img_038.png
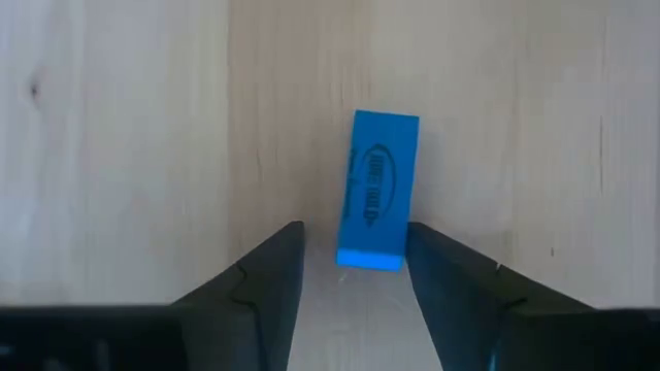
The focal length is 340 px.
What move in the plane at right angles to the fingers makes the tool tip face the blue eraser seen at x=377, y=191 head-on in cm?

0.3 cm to the right and 2.2 cm up to line up with the blue eraser seen at x=377, y=191.

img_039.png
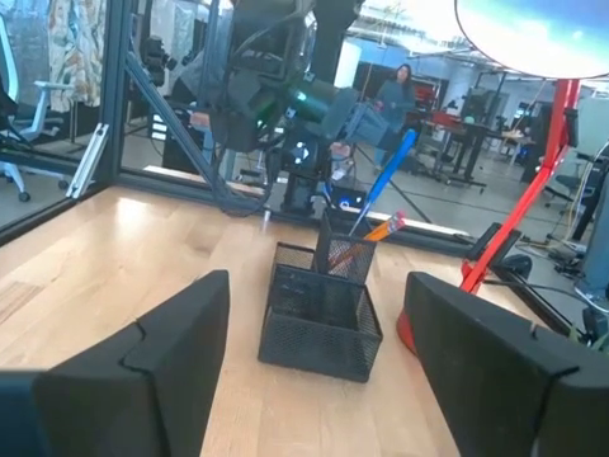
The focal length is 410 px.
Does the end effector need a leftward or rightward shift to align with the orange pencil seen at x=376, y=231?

Should be right.

